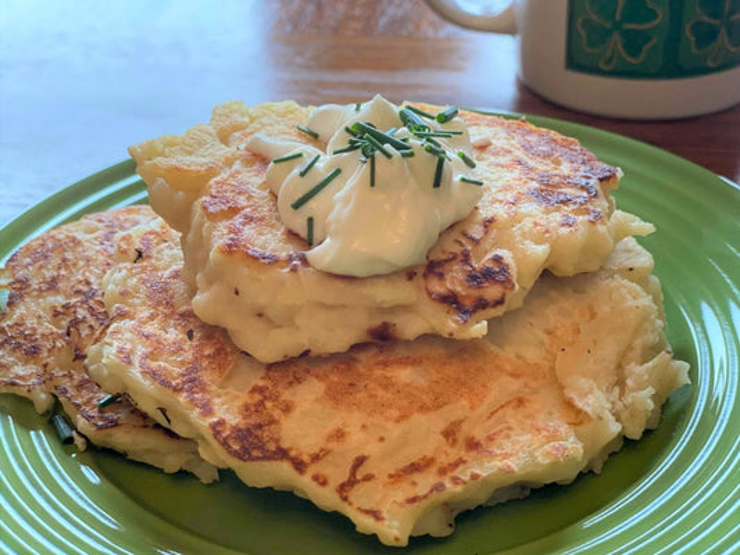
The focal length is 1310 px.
### What does the potato pancake seen at (x=404, y=394) measure lengthwise, in m? Format: JSON
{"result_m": 0.121}

### Could you tell me the width of the green chive garnish seen at (x=379, y=136), in m? Format: JSON
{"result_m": 0.003}

### The white creamy topping seen at (x=371, y=188): how wide, in m? Format: JSON
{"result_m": 0.044}

### Say the depth of the white creamy topping seen at (x=371, y=188). In m, please. Format: JSON
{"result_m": 0.270}

### How far does the camera sit from the green chive garnish seen at (x=379, y=136), in m? Format: JSON
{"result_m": 0.280}

